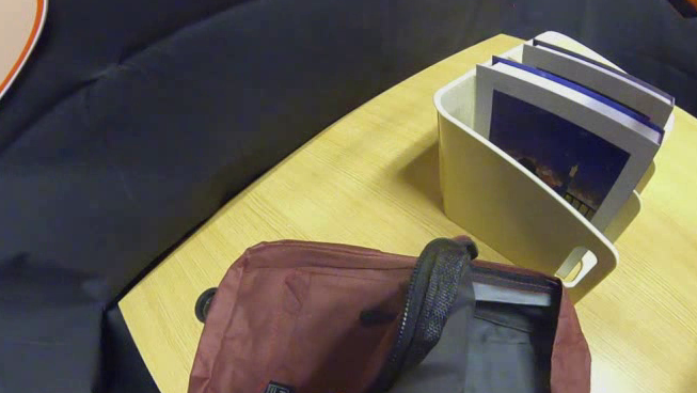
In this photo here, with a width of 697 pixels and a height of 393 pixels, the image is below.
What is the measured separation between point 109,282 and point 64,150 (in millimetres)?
273

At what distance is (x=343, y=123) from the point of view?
2.037 feet

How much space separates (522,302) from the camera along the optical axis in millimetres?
313

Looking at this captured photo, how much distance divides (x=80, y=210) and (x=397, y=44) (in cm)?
54.5

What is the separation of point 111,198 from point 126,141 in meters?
0.09

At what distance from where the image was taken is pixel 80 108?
0.24 metres

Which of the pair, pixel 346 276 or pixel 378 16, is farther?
pixel 378 16

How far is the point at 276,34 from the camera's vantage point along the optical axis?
345 mm

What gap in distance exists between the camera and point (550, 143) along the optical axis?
0.26m

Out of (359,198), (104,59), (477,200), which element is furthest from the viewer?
(359,198)

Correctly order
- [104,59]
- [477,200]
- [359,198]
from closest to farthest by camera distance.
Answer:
[104,59], [477,200], [359,198]

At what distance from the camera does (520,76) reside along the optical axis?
25.0 centimetres

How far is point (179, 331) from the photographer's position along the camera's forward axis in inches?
16.97

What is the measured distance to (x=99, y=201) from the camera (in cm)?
32.2

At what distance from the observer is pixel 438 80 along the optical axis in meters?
0.66

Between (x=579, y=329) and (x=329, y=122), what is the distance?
0.52 metres

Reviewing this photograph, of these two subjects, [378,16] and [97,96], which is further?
[378,16]

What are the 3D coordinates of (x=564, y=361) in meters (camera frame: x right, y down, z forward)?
(0.223, 0.174, 0.256)

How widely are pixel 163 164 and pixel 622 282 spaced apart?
602 mm

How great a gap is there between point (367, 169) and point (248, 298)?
0.32 metres

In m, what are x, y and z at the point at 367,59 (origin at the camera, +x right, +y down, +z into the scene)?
(0.031, -0.257, 0.518)

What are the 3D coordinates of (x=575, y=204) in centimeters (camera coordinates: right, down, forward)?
(21.7, -0.4, 27.8)
